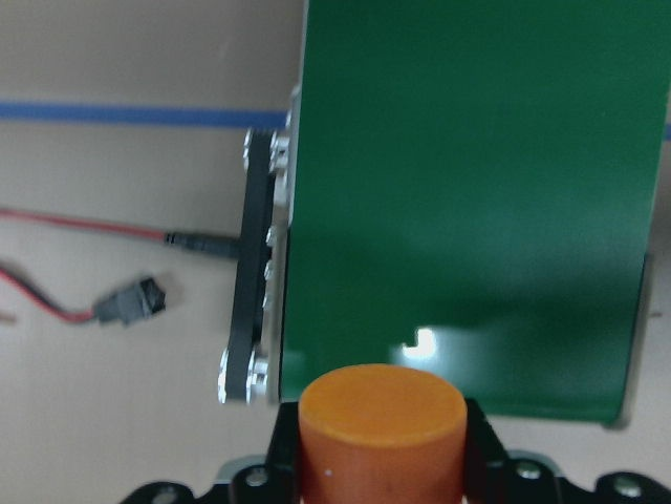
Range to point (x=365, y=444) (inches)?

4.7 in

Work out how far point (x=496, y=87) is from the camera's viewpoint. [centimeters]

19.3 cm

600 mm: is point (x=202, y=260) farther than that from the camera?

No

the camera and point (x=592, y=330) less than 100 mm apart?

No

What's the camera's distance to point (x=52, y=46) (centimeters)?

26.7 cm

